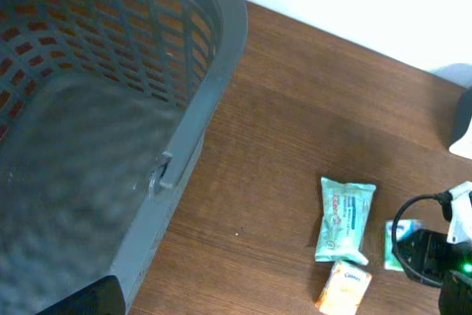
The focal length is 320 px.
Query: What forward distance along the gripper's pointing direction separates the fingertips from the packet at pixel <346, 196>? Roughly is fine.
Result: About 14 in.
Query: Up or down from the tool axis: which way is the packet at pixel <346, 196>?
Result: Down.
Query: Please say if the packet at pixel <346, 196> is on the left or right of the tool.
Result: Right.
